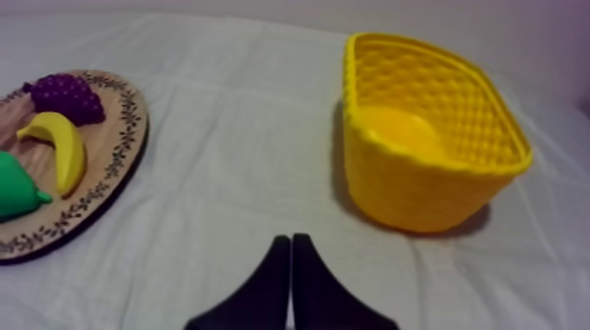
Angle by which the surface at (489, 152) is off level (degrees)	77
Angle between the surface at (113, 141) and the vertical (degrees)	79
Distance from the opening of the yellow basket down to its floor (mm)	101
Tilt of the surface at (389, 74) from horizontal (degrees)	83
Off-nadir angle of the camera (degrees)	43
